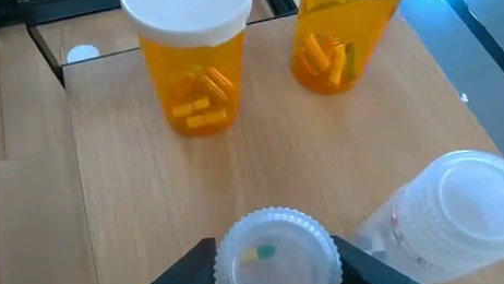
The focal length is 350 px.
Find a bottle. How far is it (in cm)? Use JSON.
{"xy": [458, 220], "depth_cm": 9.3}
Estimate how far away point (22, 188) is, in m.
0.31
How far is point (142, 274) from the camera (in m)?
0.14
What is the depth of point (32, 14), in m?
0.38
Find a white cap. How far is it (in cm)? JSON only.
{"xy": [184, 21], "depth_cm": 10.9}
